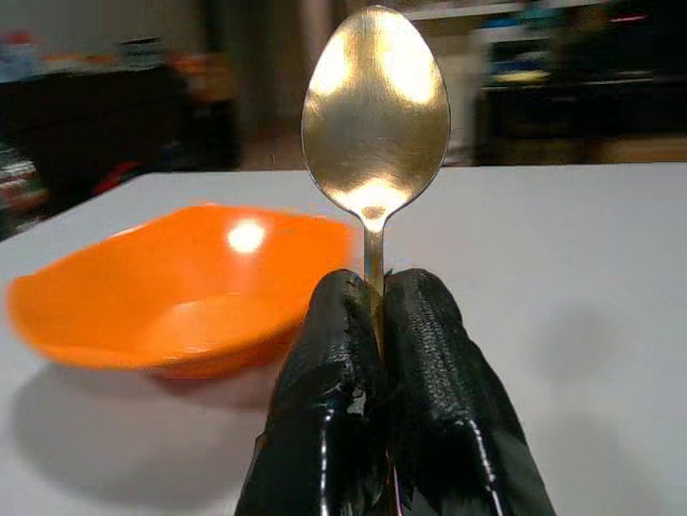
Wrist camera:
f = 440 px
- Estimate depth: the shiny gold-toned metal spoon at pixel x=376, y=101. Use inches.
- It's about 4.7 inches away.
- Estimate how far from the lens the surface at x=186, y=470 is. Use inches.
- Approximately 7.3 inches.
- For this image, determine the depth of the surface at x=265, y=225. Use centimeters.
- It's 30.8 centimeters away.
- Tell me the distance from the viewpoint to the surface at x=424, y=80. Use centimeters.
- Estimated at 11.8 centimeters.
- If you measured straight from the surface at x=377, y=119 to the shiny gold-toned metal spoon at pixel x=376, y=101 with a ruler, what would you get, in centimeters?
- 0.5 centimeters
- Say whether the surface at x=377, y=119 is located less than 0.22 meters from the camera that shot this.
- Yes
